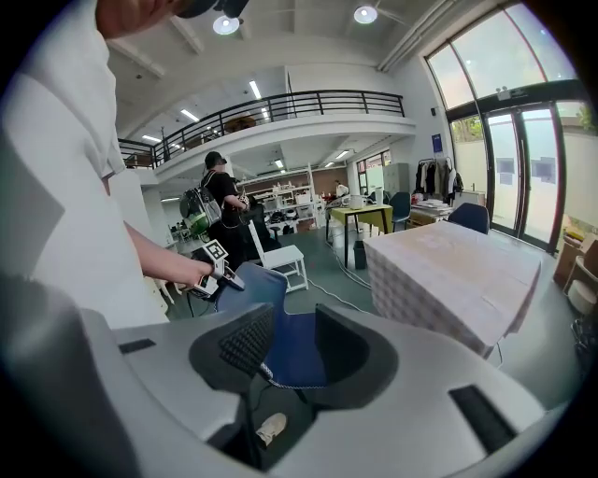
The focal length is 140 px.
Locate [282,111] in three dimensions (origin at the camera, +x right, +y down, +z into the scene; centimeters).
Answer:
(-39.4, -332.1, 301.1)

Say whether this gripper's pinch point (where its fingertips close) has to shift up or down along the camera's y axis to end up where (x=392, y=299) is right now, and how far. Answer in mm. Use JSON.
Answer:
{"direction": "down", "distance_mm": 211}

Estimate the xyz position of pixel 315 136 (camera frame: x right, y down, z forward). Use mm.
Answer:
(435, -2445, 3020)

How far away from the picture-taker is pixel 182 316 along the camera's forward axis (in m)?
1.282

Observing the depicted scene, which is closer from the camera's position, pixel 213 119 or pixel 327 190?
pixel 213 119

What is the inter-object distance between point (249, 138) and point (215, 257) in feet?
11.525

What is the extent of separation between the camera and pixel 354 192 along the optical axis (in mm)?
5408

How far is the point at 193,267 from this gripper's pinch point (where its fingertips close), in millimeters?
346

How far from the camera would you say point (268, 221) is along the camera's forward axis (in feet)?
12.366

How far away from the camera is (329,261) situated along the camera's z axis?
2.037 meters

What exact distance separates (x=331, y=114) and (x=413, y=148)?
8.723 feet

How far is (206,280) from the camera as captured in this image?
0.340 m

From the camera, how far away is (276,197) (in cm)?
350.5

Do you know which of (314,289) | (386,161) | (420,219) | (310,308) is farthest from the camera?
(386,161)

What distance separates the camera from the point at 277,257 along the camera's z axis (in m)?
1.537

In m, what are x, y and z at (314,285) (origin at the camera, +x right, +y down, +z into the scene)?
(0.197, 0.571, 1.597)

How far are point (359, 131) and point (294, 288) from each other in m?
3.904

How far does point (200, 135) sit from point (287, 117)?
8.419 feet

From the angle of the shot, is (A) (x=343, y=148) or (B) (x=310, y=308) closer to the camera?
(B) (x=310, y=308)

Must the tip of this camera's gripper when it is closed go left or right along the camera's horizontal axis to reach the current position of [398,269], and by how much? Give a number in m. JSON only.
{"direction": "right", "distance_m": 0.377}

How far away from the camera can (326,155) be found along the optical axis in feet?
15.904

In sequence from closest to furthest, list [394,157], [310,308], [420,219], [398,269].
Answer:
[398,269] → [310,308] → [420,219] → [394,157]

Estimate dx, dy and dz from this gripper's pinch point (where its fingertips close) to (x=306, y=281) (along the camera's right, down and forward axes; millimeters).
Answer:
(100, 445, 1415)

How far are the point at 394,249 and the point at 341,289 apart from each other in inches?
39.57

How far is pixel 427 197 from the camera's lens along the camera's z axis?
2.652 meters

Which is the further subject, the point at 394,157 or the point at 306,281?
the point at 394,157

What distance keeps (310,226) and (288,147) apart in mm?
2528
